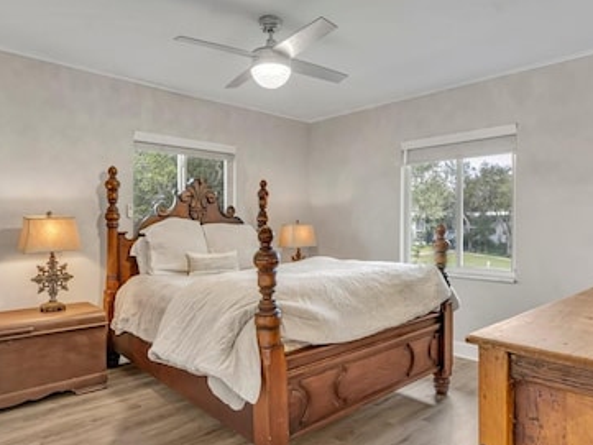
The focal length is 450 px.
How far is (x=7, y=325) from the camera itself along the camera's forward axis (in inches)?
118

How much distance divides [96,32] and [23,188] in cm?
137

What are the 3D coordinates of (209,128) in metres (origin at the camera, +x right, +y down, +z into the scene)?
(-0.92, -0.99, 4.77)

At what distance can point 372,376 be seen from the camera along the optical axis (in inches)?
110

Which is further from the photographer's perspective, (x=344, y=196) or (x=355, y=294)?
(x=344, y=196)

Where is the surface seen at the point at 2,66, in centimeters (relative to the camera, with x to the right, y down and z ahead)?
(-227, -120, 349)

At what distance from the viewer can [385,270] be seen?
10.4 feet

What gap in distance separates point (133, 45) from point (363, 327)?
8.61ft

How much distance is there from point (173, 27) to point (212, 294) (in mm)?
1821

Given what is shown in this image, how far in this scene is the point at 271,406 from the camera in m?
2.15

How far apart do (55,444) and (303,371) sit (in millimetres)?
1540

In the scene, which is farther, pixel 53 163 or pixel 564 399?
pixel 53 163

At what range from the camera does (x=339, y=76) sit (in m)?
3.08

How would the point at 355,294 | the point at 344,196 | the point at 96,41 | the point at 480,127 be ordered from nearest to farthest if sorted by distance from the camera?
the point at 355,294
the point at 96,41
the point at 480,127
the point at 344,196

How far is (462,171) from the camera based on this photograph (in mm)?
4315

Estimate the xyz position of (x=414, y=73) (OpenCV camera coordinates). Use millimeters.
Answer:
(1040, -1312, 3956)

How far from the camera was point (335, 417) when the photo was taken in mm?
2568

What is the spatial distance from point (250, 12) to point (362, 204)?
2776mm

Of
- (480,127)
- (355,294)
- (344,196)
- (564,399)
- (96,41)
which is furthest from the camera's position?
(344,196)

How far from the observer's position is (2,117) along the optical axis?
349cm

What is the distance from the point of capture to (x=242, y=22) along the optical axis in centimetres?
293

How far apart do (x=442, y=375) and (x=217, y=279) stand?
5.89 ft
